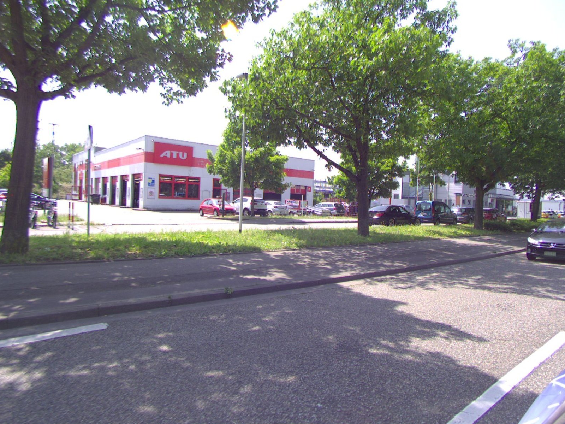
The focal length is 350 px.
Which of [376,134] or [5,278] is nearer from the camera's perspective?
[5,278]

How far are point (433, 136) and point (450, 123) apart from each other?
2.79 metres

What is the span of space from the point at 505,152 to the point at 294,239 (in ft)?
51.1

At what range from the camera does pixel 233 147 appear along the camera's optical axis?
24095 mm

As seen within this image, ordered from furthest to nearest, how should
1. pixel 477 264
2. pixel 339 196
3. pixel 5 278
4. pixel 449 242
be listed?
1. pixel 339 196
2. pixel 449 242
3. pixel 477 264
4. pixel 5 278

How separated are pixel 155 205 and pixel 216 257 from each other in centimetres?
2807

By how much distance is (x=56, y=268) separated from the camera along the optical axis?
676 cm

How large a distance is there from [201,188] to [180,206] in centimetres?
293

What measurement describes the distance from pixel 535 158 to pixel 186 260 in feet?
66.4

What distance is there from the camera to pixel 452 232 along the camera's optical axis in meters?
17.7

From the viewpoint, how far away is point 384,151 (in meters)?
15.0

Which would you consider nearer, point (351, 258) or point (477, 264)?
point (351, 258)

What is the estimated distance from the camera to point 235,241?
35.2 ft

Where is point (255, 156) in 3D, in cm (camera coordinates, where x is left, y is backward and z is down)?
(178, -2322, -355)

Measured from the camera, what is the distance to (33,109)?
752 centimetres

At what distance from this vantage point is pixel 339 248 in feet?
36.5

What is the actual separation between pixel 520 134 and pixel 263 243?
55.0 ft

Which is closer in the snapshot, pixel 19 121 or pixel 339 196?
pixel 19 121

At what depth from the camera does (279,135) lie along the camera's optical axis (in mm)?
14129

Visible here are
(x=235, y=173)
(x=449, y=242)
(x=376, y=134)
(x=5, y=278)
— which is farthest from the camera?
(x=235, y=173)

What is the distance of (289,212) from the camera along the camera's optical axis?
29678mm

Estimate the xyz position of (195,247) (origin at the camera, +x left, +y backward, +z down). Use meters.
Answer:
(2.30, -9.23, 0.89)

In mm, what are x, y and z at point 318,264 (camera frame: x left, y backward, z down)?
(-885, -8564, 1235)
